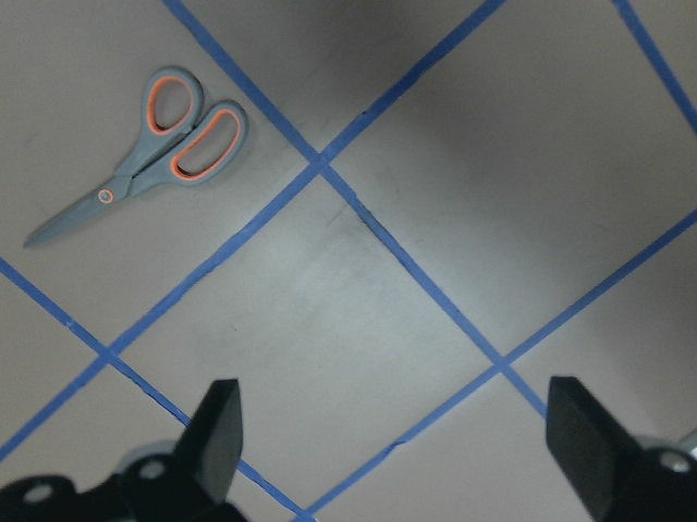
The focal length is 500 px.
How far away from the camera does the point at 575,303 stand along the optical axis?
0.418 m

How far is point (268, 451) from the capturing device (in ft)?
1.441

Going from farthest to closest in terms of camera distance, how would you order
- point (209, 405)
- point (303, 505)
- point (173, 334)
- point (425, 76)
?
point (303, 505) > point (173, 334) > point (425, 76) > point (209, 405)

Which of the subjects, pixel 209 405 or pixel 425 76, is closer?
pixel 209 405

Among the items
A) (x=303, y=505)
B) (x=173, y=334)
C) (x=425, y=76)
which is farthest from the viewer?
(x=303, y=505)

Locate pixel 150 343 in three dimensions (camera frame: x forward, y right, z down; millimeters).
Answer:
(411, -165, 68)

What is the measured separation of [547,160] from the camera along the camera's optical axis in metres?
0.392

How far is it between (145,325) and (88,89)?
0.600 feet

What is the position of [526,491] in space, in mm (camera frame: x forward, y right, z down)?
(459, 158, 211)

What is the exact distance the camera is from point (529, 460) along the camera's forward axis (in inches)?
17.79

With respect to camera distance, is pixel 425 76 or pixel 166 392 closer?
pixel 425 76

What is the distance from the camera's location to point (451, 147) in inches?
15.20

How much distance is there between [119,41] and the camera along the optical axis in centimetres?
35.7

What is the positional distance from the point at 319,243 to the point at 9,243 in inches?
9.33

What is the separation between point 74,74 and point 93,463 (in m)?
0.315

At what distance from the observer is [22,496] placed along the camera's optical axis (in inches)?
3.62

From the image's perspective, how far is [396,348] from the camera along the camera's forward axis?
1.384 feet

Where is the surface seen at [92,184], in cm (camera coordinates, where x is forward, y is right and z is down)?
(38.0, -19.7, -5.7)

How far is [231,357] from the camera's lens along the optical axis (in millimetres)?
417

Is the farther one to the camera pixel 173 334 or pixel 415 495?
pixel 415 495

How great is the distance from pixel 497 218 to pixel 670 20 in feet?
0.614

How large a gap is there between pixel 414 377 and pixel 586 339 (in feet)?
0.494

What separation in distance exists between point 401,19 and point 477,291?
0.218 metres
